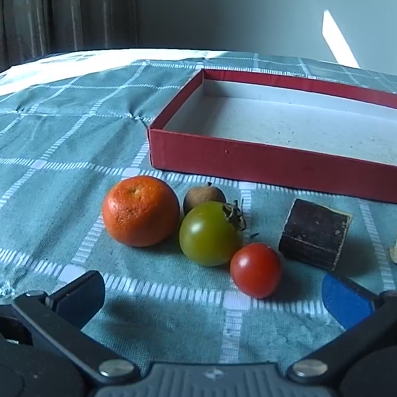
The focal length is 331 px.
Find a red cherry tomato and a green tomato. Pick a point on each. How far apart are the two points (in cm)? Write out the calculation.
Red cherry tomato: pixel (254, 271), depth: about 15.2 cm
Green tomato: pixel (209, 239), depth: about 16.1 cm
Gap across the image: about 2.6 cm
Depth gap = 16.1 - 15.2 = 0.9 cm
Total distance = sqrt(gap across the image^2 + depth gap^2) = sqrt(2.6^2 + 0.9^2) = 2.8 cm
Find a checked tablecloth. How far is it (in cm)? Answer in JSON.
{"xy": [2, 160], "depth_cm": 26.2}
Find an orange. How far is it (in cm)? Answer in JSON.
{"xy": [141, 210], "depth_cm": 17.3}
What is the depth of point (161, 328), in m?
0.143
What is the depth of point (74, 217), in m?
0.205
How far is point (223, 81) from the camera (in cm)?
38.2
